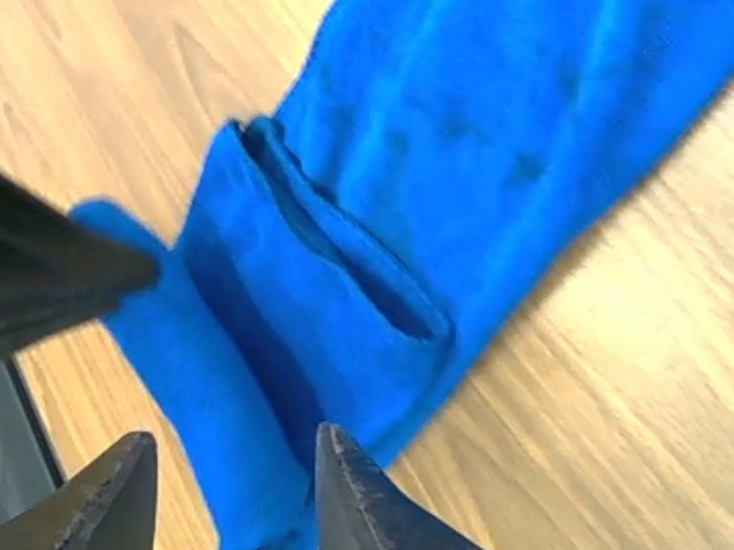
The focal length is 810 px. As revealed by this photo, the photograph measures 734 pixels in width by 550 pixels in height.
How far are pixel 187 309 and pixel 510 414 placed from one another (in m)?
0.12

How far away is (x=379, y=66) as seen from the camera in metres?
0.28

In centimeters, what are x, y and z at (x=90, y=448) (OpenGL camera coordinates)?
(-15.4, -9.7, -43.1)

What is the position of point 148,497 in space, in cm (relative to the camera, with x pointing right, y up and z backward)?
(-3.6, -3.6, -12.6)

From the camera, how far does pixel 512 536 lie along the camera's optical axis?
0.26m

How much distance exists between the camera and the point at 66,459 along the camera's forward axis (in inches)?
17.79

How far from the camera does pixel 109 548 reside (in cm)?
9.4

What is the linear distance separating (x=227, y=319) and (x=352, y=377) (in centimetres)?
6.4

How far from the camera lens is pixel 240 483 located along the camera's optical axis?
0.28 metres

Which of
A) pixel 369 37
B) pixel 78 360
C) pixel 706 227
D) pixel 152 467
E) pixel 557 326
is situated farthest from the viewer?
pixel 78 360

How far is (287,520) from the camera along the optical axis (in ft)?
0.94

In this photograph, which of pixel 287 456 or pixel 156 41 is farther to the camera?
pixel 156 41

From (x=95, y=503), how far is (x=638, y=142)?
17.8cm

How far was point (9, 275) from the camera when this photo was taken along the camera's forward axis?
9.64 inches

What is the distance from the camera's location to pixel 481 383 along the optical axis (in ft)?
0.87

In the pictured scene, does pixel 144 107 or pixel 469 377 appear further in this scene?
pixel 144 107

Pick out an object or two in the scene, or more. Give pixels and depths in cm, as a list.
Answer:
- folded blue towel (524, 90): 24.6 cm

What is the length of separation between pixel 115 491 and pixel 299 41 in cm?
23.9
